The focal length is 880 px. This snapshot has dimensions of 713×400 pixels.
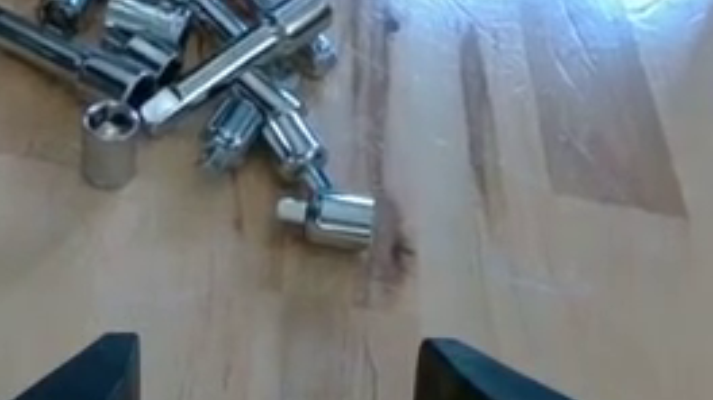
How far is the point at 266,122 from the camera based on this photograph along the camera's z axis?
0.861 ft

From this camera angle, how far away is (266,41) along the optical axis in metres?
0.273

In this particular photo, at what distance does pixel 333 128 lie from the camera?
28.4 cm

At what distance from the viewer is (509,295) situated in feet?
0.842

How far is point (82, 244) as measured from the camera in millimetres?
228

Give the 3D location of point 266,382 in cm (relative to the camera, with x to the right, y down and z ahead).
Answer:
(-2.3, 4.5, 21.6)

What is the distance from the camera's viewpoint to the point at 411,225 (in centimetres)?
26.4

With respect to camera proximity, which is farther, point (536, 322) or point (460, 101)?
point (460, 101)

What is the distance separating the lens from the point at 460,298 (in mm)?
251

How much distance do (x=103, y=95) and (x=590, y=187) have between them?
15.4 cm

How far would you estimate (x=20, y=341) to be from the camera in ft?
0.670

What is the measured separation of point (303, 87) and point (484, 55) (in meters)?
0.073

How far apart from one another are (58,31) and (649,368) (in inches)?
7.89

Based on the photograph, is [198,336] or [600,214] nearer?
[198,336]

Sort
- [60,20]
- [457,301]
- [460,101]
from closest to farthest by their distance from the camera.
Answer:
[457,301]
[60,20]
[460,101]

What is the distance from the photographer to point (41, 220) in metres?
0.230

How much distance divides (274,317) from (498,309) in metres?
0.064

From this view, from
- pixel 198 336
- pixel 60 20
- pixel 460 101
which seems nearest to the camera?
pixel 198 336

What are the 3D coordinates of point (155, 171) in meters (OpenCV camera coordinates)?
(-0.059, -0.008, 0.252)

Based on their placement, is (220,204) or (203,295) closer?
(203,295)

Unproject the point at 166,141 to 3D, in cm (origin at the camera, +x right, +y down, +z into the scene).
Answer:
(-5.8, -1.8, 26.1)

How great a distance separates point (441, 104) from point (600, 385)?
10.7 centimetres

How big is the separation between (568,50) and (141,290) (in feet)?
0.635
